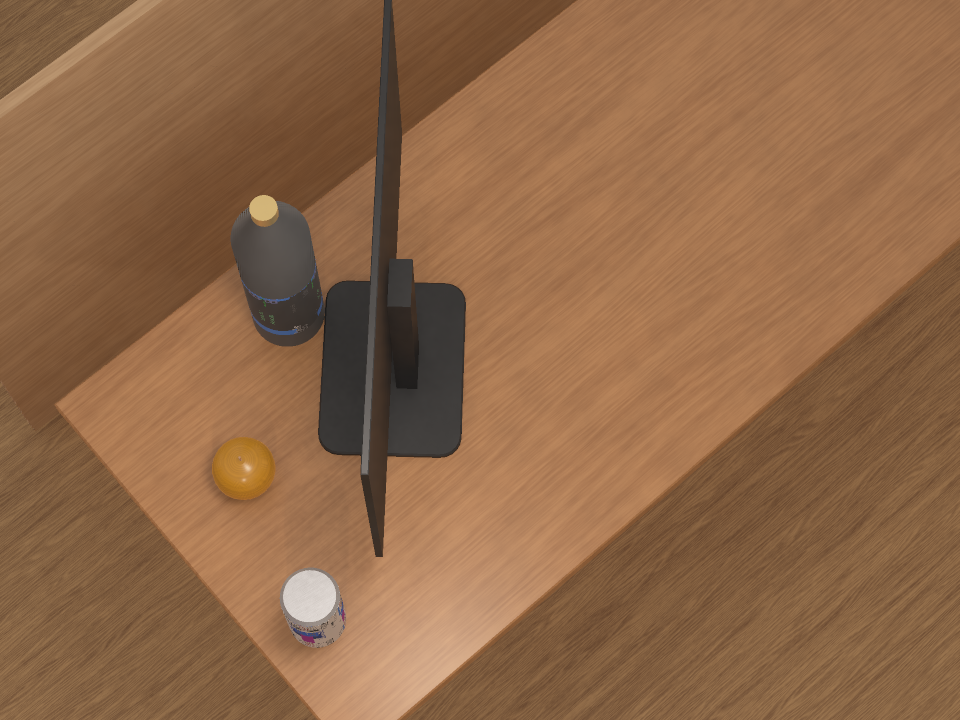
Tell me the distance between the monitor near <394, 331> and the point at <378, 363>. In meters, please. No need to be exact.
about 0.2 m
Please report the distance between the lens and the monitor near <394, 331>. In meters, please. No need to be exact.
about 2.2 m
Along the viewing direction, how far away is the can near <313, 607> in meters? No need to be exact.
about 2.2 m
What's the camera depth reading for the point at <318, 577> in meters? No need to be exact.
about 2.2 m
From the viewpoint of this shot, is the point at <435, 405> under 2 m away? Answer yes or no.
no
